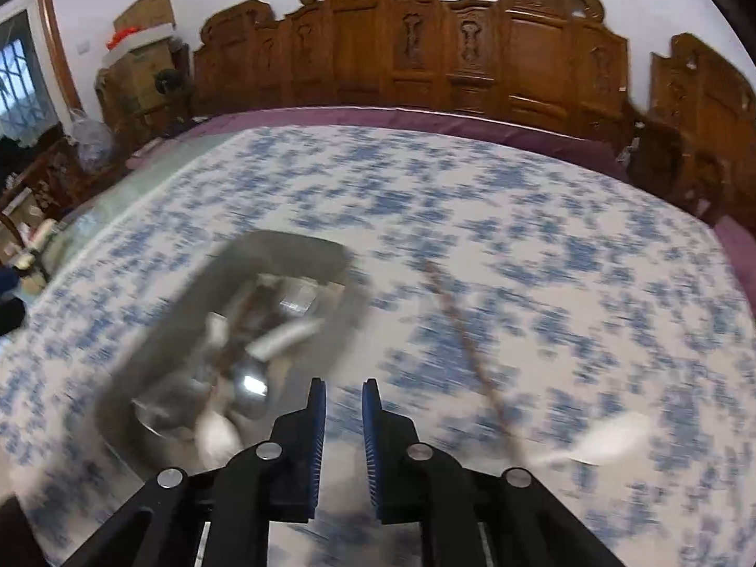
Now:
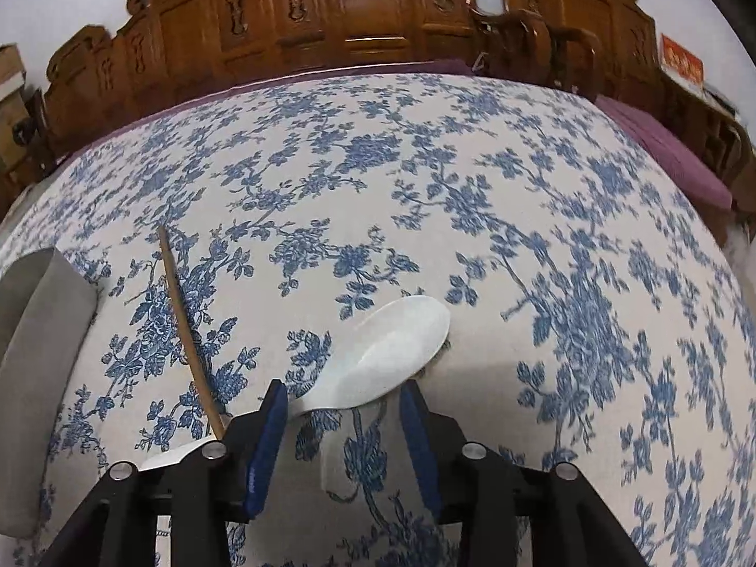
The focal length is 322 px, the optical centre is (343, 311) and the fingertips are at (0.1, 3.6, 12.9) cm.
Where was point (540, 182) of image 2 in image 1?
[678, 316]
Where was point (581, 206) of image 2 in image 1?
[698, 340]
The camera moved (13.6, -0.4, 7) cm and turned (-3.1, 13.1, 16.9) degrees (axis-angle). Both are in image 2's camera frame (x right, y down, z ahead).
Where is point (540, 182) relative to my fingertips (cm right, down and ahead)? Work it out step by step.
In image 1: (678, 316)
Lens distortion: too large to triangulate
Depth ~ 20.0 cm
Right of the camera ~ 15.3 cm
Down from the camera ~ -9.9 cm
Offset = (right, down, depth) - fingertips = (15.3, -9.9, 20.0) - (0.1, 3.6, 12.9) = (15.2, -13.5, 7.1) cm
If I closed now, would that point be between the fingertips? no
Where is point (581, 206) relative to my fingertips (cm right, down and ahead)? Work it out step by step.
In image 1: (698, 340)
Lens distortion: too large to triangulate
Depth ~ 18.1 cm
Right of the camera ~ 17.7 cm
Down from the camera ~ -7.8 cm
Offset = (right, down, depth) - fingertips = (17.7, -7.8, 18.1) - (0.1, 3.6, 12.9) = (17.6, -11.4, 5.2) cm
If I closed now, would that point be between the fingertips? no
